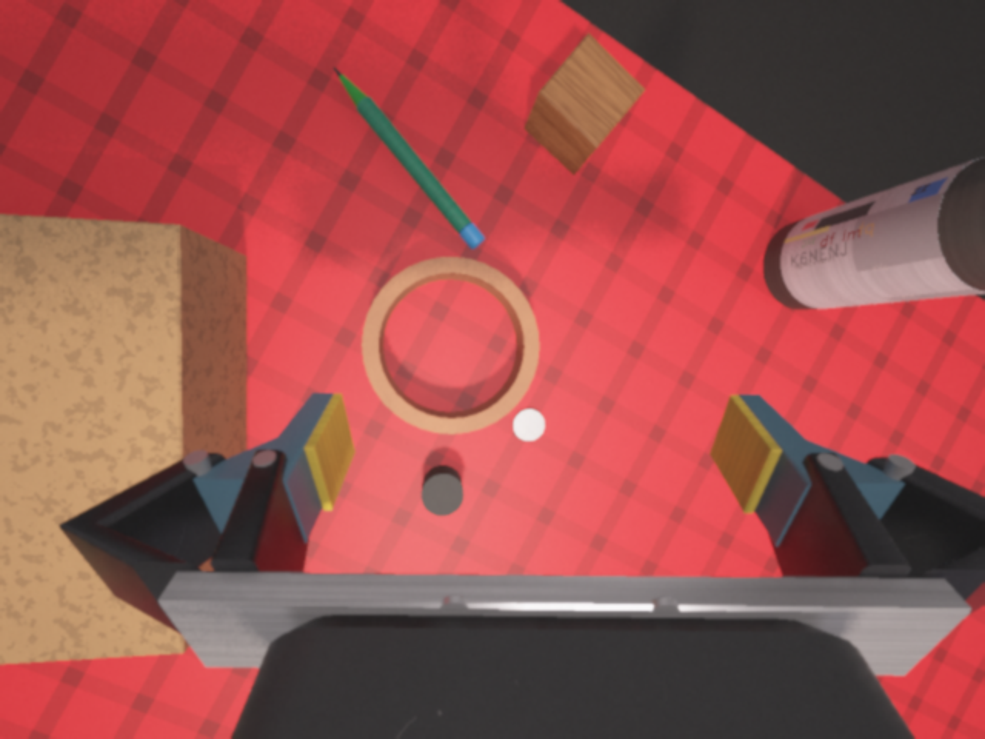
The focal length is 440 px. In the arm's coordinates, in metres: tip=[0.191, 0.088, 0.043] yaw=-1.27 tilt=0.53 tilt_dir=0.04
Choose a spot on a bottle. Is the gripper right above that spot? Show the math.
Bottle: at (885, 245)
Where the gripper would land: (482, 384)
Offset right in the picture ≈ 0.176 m
Offset up in the picture ≈ 0.068 m
Picture right, in the arm's axes = (cos(yaw), sin(yaw)) = (cos(-1.27), sin(-1.27)) = (0.296, -0.955)
Picture up, in the arm's axes = (-sin(yaw), cos(yaw)) = (0.955, 0.296)
Move = offset right × picture right + offset up × picture up = 0.176 × (0.296, -0.955) + 0.068 × (0.955, 0.296) = (0.117, -0.148) m
New position = tip + move = (0.191, 0.088) + (0.117, -0.148) = (0.308, -0.060) m
Distance to move = √(0.117² + (-0.148)²) = 0.189 m
Lined up (within 0.02 m)? 0.189 ≥ 0.02, so no
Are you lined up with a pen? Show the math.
Pen: at (413, 163)
Where the gripper would land: (482, 384)
Offset right in the picture ≈ -0.039 m
Offset up in the picture ≈ 0.119 m
Picture right, in the arm's axes = (cos(yaw), sin(yaw)) = (cos(-1.27), sin(-1.27)) = (0.296, -0.955)
Picture up, in the arm's axes = (-sin(yaw), cos(yaw)) = (0.955, 0.296)
Move = offset right × picture right + offset up × picture up = -0.039 × (0.296, -0.955) + 0.119 × (0.955, 0.296) = (0.102, 0.072) m
New position = tip + move = (0.191, 0.088) + (0.102, 0.072) = (0.293, 0.160) m
Distance to move = √(0.102² + 0.072²) = 0.125 m
Lined up (within 0.02 m)? 0.125 ≥ 0.02, so no
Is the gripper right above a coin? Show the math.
Coin: at (528, 424)
Where the gripper would land: (482, 384)
Offset right in the picture ≈ 0.026 m
Offset up in the picture ≈ -0.024 m
Picture right, in the arm's axes = (cos(yaw), sin(yaw)) = (cos(-1.27), sin(-1.27)) = (0.296, -0.955)
Picture up, in the arm's axes = (-sin(yaw), cos(yaw)) = (0.955, 0.296)
Move = offset right × picture right + offset up × picture up = 0.026 × (0.296, -0.955) + (-0.024) × (0.955, 0.296) = (-0.015, -0.032) m
New position = tip + move = (0.191, 0.088) + (-0.015, -0.032) = (0.176, 0.056) m
Distance to move = √((-0.015)² + (-0.032)²) = 0.035 m
Lined up (within 0.02 m)? 0.035 ≥ 0.02, so no
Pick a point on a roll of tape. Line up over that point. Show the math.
Roll of tape: at (522, 345)
Where the gripper would land: (482, 384)
Offset right in the picture ≈ 0.019 m
Offset up in the picture ≈ 0.022 m
Picture right, in the arm's axes = (cos(yaw), sin(yaw)) = (cos(-1.27), sin(-1.27)) = (0.296, -0.955)
Picture up, in the arm's axes = (-sin(yaw), cos(yaw)) = (0.955, 0.296)
Move = offset right × picture right + offset up × picture up = 0.019 × (0.296, -0.955) + 0.022 × (0.955, 0.296) = (0.027, -0.012) m
New position = tip + move = (0.191, 0.088) + (0.027, -0.012) = (0.218, 0.076) m
Distance to move = √(0.027² + (-0.012)²) = 0.030 m
Lined up already (within 0.02 m)? 0.030 ≥ 0.02, so no
